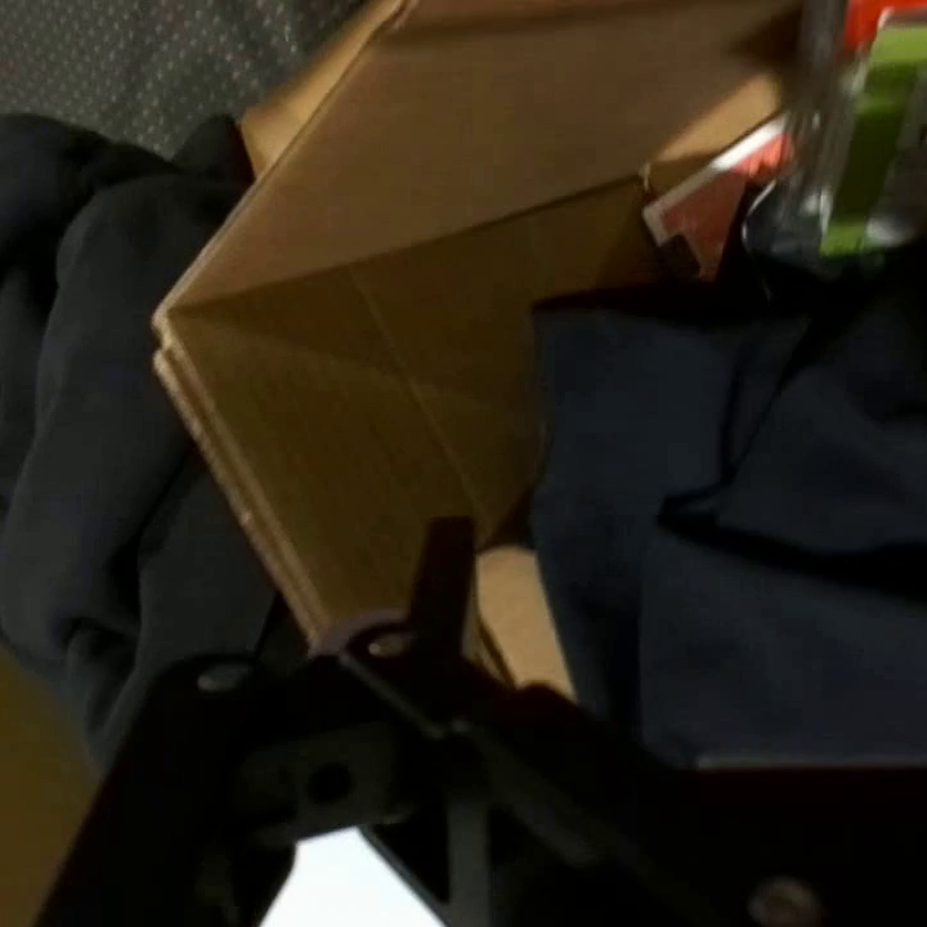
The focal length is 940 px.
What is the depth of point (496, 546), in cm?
29.9
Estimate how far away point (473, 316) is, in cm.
33.1
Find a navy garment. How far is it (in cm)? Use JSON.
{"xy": [59, 516], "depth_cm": 43.9}
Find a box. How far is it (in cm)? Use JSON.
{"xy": [460, 139], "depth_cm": 24.7}
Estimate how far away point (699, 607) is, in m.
0.279
